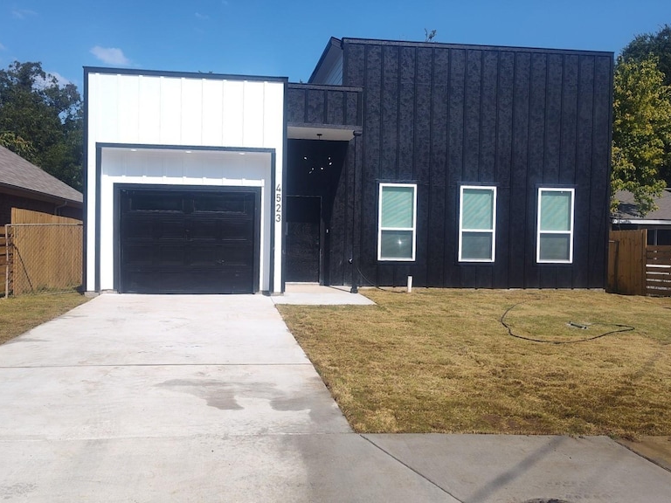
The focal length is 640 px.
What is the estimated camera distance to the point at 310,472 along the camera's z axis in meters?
4.34

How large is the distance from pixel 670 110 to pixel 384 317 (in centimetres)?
2460

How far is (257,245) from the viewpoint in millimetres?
14150

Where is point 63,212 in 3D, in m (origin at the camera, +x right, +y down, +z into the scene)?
(-10.04, -1.44, 23.08)

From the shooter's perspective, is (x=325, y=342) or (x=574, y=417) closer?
(x=574, y=417)

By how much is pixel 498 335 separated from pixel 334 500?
6362 millimetres

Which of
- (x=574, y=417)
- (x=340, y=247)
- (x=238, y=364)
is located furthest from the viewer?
(x=340, y=247)

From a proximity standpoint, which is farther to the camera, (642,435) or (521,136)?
(521,136)

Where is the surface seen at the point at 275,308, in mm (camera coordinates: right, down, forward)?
(-1142, 1088, 12126)

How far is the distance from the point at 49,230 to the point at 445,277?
9771 mm

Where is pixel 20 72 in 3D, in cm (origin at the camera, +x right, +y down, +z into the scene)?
(-2804, -1600, 5547)

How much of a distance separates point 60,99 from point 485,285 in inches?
2023

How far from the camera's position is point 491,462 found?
4654 millimetres

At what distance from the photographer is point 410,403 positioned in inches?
235

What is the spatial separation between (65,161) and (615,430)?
4881cm

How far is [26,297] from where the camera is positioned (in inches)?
525

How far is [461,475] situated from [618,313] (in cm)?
966

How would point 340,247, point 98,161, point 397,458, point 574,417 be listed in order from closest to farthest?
point 397,458 → point 574,417 → point 98,161 → point 340,247

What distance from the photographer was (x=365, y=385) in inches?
258

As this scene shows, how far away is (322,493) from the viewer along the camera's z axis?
4.02 metres

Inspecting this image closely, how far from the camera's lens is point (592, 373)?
24.4 feet

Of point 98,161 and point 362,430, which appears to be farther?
point 98,161

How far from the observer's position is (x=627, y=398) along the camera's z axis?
21.1 ft
